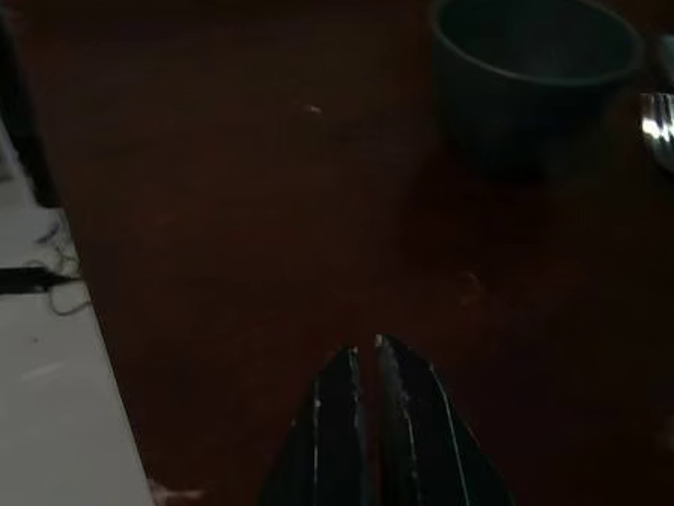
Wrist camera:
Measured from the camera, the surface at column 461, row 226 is 30.8 cm away.
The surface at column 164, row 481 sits 20.7 cm from the camera.
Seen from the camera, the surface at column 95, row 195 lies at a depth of 30.5 cm.
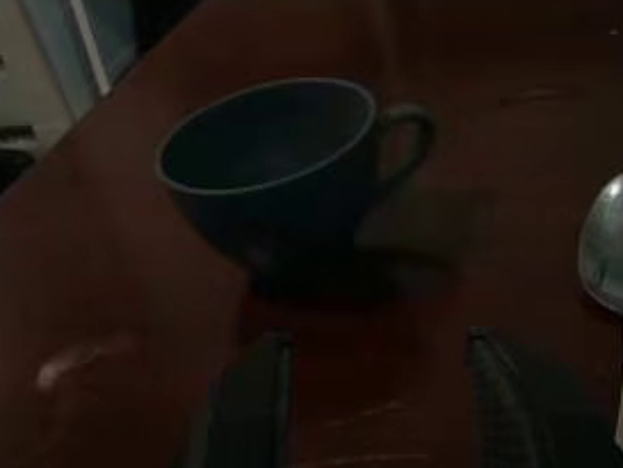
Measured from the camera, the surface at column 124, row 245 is 49.3 cm away.
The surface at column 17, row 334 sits 44.5 cm from the camera.
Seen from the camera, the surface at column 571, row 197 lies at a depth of 41.9 cm.
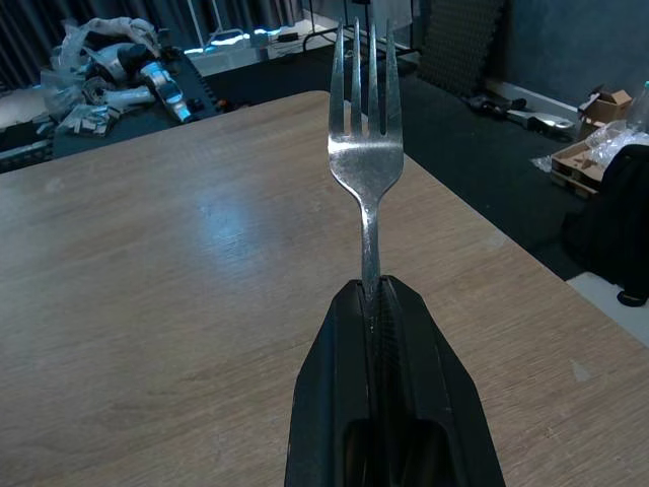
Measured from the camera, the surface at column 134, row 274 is 29.5 cm away.
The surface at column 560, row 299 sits 23.1 cm from the camera.
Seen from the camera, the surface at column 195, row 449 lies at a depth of 18.7 cm.
